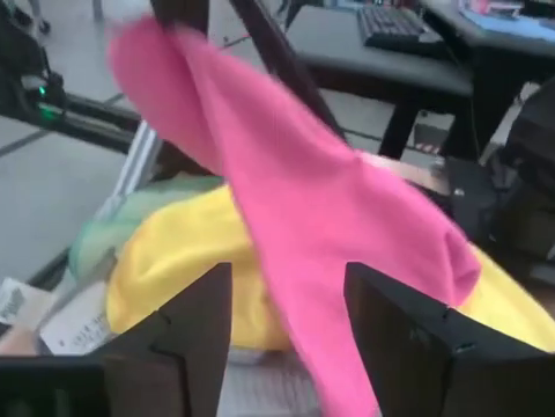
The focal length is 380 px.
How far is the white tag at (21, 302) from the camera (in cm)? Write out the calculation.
Actual size ≈ 2.5 cm
Endpoints: (13, 325), (28, 284)
Size in the image = sqrt((28 - 13)^2 + (325 - 284)^2) = 44 px
Distance from the camera = focal length * actual size / size in the image = 380 * 2.5 / 44 = 21.6 cm
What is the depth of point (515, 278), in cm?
33.7
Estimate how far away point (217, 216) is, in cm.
31.4
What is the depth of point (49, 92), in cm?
49.1
